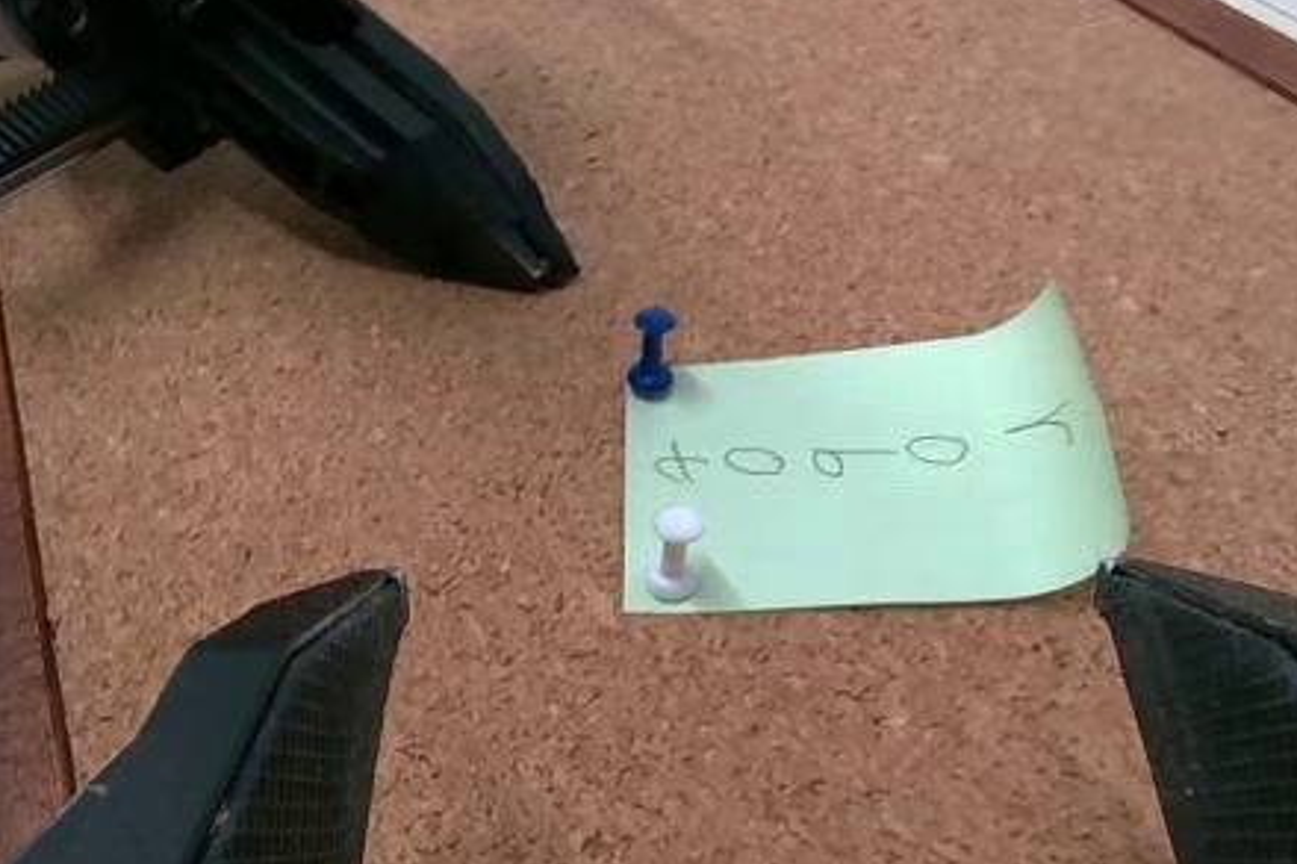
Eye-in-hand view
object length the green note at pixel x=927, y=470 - 7.5 cm
